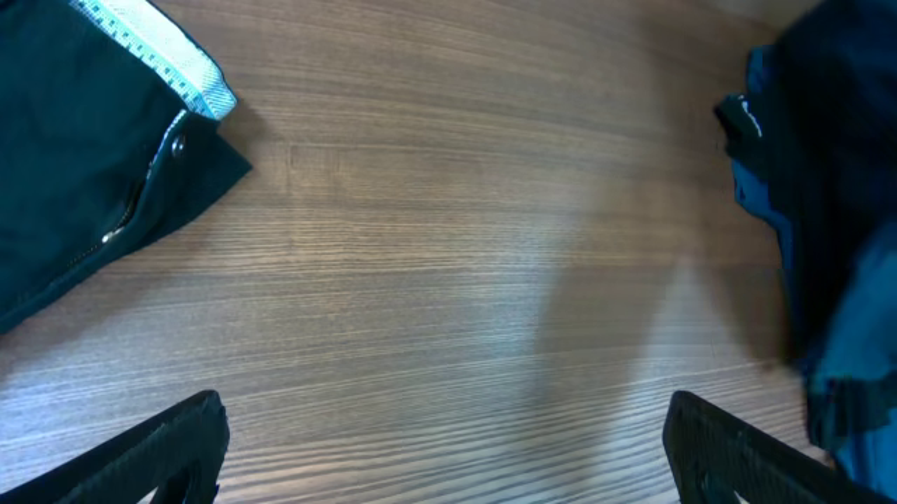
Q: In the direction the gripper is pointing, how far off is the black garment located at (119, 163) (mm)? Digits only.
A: 157
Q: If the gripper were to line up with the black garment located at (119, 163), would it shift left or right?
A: left
